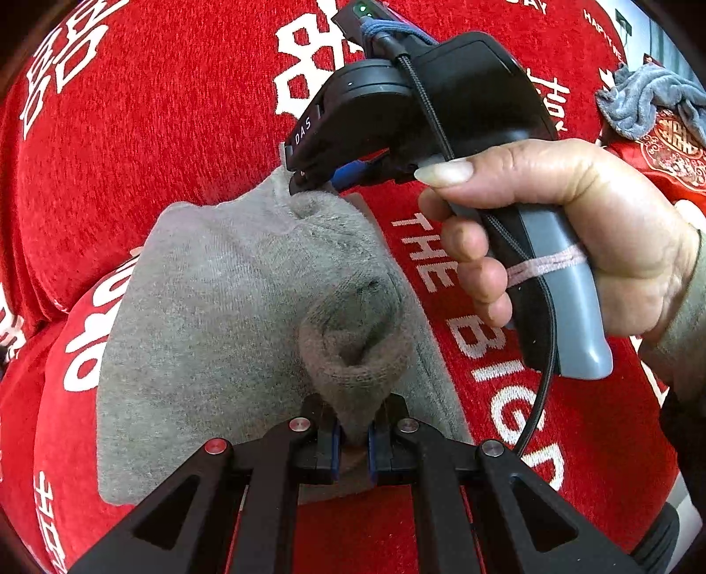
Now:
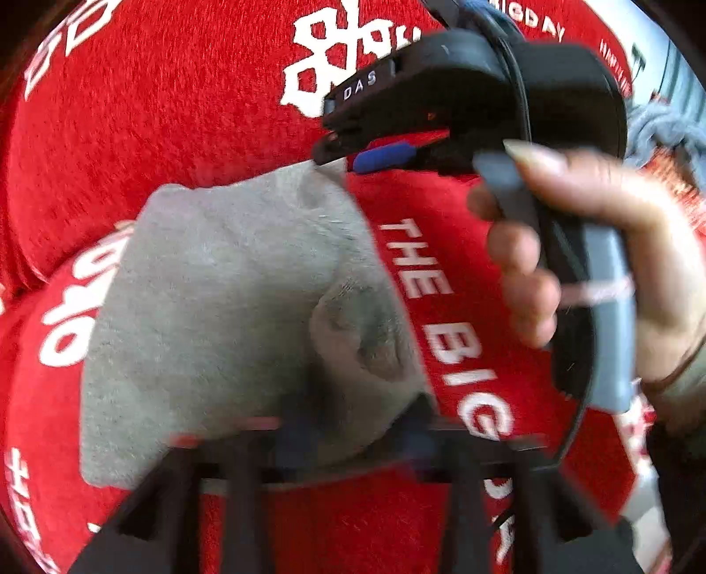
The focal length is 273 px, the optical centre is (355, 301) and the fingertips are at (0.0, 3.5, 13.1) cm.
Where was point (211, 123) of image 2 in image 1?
[209, 142]
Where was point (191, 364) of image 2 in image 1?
[204, 378]
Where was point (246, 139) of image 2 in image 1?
[246, 153]
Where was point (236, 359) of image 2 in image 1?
[250, 370]
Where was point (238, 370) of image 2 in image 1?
[252, 380]
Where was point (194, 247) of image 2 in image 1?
[200, 261]
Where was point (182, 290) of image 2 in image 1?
[191, 305]
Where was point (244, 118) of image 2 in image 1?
[241, 133]
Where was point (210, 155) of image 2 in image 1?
[212, 173]
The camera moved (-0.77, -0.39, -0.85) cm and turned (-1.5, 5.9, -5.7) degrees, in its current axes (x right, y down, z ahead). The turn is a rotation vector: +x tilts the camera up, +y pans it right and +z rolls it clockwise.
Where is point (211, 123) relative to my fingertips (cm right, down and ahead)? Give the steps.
Same point in image 1: (209, 142)
Lens distortion: too large to triangulate
Estimated depth ≈ 20.5 cm
Right of the camera ≈ -14.6 cm
Down from the camera ≈ -18.0 cm
From the fingertips = (right, down, depth) − fingertips = (-14.6, -18.0, 20.5) − (0.0, 3.5, 13.1) = (-14.6, -21.5, 7.4) cm
Between the fingers? no
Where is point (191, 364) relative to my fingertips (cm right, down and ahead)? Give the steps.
Same point in image 1: (204, 378)
Lens distortion: too large to triangulate
Estimated depth ≈ 13.3 cm
Right of the camera ≈ -9.4 cm
Down from the camera ≈ 3.6 cm
From the fingertips = (right, down, depth) − fingertips = (-9.4, 3.6, 13.3) − (0.0, 3.5, 13.1) = (-9.4, 0.1, 0.2) cm
Between the fingers? no
